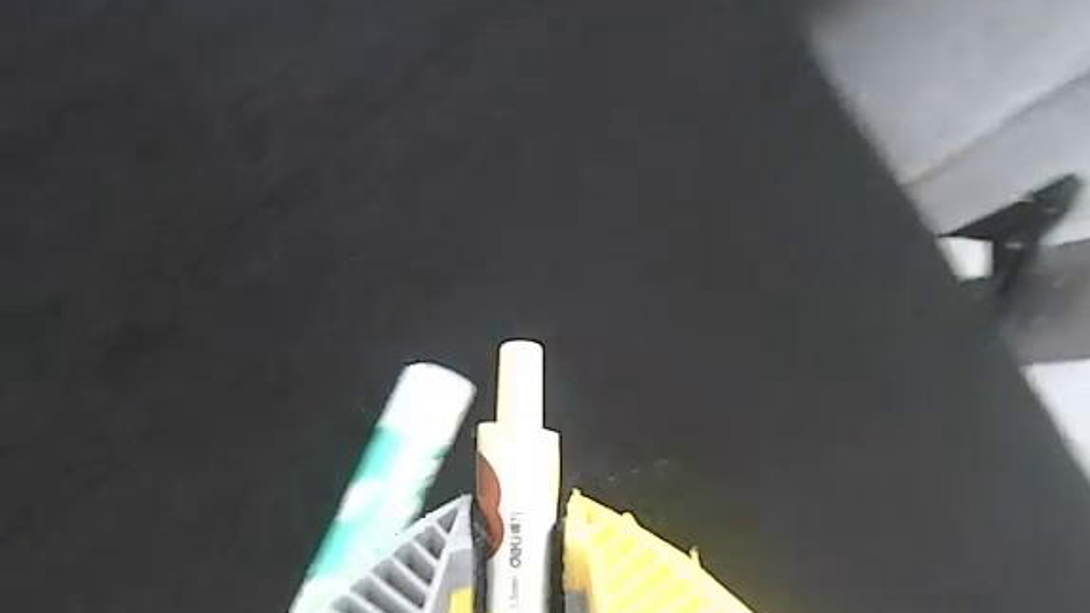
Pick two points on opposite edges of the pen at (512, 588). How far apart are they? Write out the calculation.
True size ≈ 1.0 cm
Opposite edges: (485, 588), (549, 588)
Size in the image = 549 - 485 = 64 px
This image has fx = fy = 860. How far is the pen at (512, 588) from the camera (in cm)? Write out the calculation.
Distance = focal length × true size / size in the image = 860 × 1.0 / 64 = 13.4 cm
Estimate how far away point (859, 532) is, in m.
0.366
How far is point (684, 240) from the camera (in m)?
0.334
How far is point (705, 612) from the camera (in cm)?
10.7
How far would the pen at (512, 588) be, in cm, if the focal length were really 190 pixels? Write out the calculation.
Distance = focal length × true size / size in the image = 190 × 1.0 / 64 = 3.0 cm
